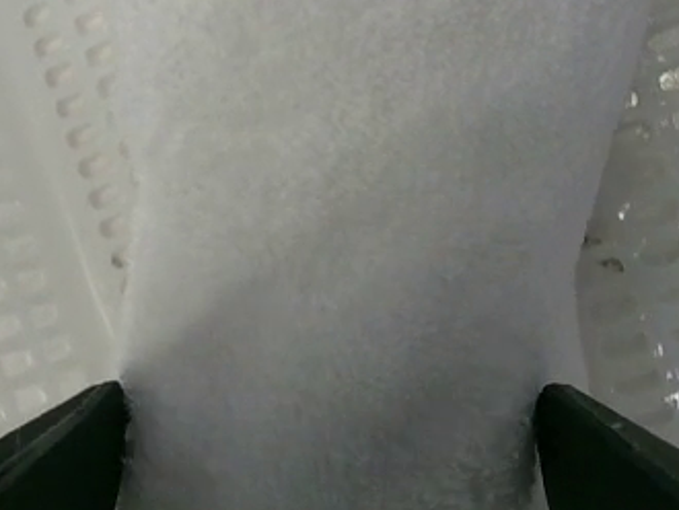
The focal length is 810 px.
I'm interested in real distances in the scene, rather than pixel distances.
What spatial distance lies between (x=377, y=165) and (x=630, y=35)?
51 millimetres

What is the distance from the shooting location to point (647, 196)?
195mm

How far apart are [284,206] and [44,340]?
0.426 feet

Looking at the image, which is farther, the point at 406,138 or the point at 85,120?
the point at 85,120

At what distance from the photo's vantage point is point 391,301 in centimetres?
12.9

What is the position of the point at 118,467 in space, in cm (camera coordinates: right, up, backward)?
(-3.9, -3.8, -14.1)

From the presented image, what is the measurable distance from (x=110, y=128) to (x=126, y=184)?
0.055 ft

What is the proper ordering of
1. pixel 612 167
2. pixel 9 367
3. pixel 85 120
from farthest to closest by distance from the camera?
pixel 85 120 → pixel 9 367 → pixel 612 167

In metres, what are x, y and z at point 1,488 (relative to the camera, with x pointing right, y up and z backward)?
(-0.040, -0.028, -0.094)

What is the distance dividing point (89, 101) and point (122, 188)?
2.7 centimetres

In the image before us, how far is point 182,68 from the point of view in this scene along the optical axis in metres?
0.137

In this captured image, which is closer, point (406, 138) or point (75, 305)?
point (406, 138)

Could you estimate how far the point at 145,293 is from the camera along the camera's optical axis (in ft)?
0.451

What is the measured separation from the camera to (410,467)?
0.129 metres

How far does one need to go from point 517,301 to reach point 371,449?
0.034 metres

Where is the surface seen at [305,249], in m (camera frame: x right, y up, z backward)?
(-0.005, 0.001, -0.130)

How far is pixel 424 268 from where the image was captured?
0.129 metres

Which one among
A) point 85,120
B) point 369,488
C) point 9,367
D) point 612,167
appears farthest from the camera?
point 85,120

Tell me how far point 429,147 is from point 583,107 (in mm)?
29

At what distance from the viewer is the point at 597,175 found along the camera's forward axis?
0.471 feet

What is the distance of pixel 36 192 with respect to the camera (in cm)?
24.1

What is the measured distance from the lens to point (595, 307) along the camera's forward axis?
7.94 inches

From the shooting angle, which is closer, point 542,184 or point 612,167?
point 542,184
